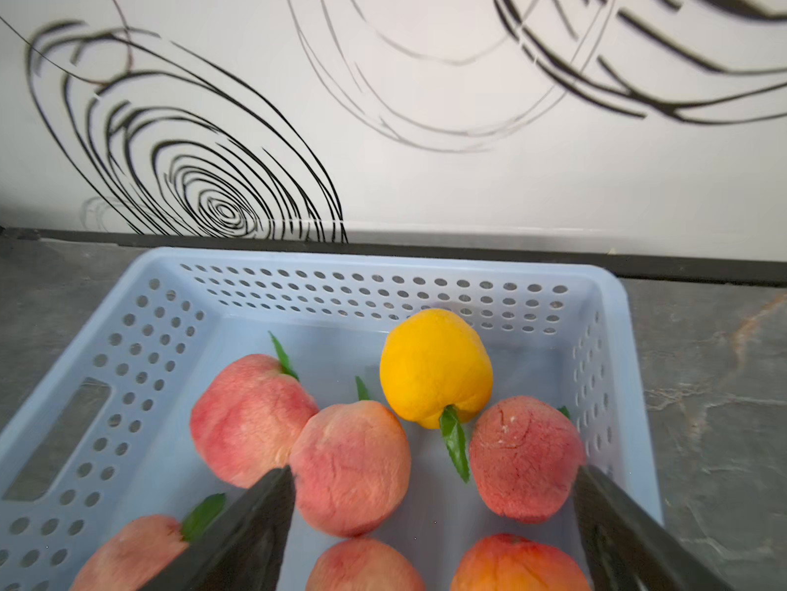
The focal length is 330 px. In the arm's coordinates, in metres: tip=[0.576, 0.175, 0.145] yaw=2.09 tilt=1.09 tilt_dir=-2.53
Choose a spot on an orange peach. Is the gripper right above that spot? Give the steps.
Orange peach: pixel (504, 563)
Going straight down, the gripper lands at: (472, 516)
Gap right in the picture ~ 0.017 m
Gap up in the picture ~ -0.019 m
Picture right, in the arm's axes = (cos(yaw), sin(yaw)) = (cos(2.09), sin(2.09)) = (-0.496, 0.868)
Picture up, in the arm's axes = (-sin(yaw), cos(yaw)) = (-0.868, -0.496)
Move = gap right * picture right + gap up * picture up = 0.017 * (-0.496, 0.868) + (-0.019) * (-0.868, -0.496) = (0.008, 0.024) m
Target = tip + move = (0.576, 0.175) + (0.008, 0.024) = (0.584, 0.199) m
Length of the move = sqrt(0.008**2 + 0.024**2) = 0.025 m
Lined up (within 0.02 m)? 0.025 >= 0.02, so no
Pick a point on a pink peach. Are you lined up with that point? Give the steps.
Pink peach: pixel (528, 453)
Going straight down, the gripper lands at: (472, 516)
Gap right in the picture ~ 0.033 m
Gap up in the picture ~ 0.021 m
Picture right, in the arm's axes = (cos(yaw), sin(yaw)) = (cos(2.09), sin(2.09)) = (-0.496, 0.868)
Picture up, in the arm's axes = (-sin(yaw), cos(yaw)) = (-0.868, -0.496)
Move = gap right * picture right + gap up * picture up = 0.033 * (-0.496, 0.868) + 0.021 * (-0.868, -0.496) = (-0.035, 0.018) m
Target = tip + move = (0.576, 0.175) + (-0.035, 0.018) = (0.541, 0.193) m
Length of the move = sqrt((-0.035)**2 + 0.018**2) = 0.039 m
Lined up (within 0.02 m)? 0.039 >= 0.02, so no
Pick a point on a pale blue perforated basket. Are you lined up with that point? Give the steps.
Pale blue perforated basket: pixel (188, 312)
Going straight down, the gripper lands at: (472, 516)
Gap right in the picture ~ -0.234 m
Gap up in the picture ~ 0.137 m
Picture right, in the arm's axes = (cos(yaw), sin(yaw)) = (cos(2.09), sin(2.09)) = (-0.496, 0.868)
Picture up, in the arm's axes = (-sin(yaw), cos(yaw)) = (-0.868, -0.496)
Move = gap right * picture right + gap up * picture up = -0.234 * (-0.496, 0.868) + 0.137 * (-0.868, -0.496) = (-0.003, -0.271) m
Target = tip + move = (0.576, 0.175) + (-0.003, -0.271) = (0.573, -0.096) m
Length of the move = sqrt((-0.003)**2 + (-0.271)**2) = 0.271 m
Lined up (within 0.02 m)? 0.271 >= 0.02, so no
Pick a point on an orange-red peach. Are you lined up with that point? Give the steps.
Orange-red peach: pixel (254, 408)
Going straight down, the gripper lands at: (472, 516)
Gap right in the picture ~ -0.120 m
Gap up in the picture ~ 0.046 m
Picture right, in the arm's axes = (cos(yaw), sin(yaw)) = (cos(2.09), sin(2.09)) = (-0.496, 0.868)
Picture up, in the arm's axes = (-sin(yaw), cos(yaw)) = (-0.868, -0.496)
Move = gap right * picture right + gap up * picture up = -0.120 * (-0.496, 0.868) + 0.046 * (-0.868, -0.496) = (0.020, -0.127) m
Target = tip + move = (0.576, 0.175) + (0.020, -0.127) = (0.596, 0.048) m
Length of the move = sqrt(0.020**2 + (-0.127)**2) = 0.129 m
Lined up (within 0.02 m)? 0.129 >= 0.02, so no
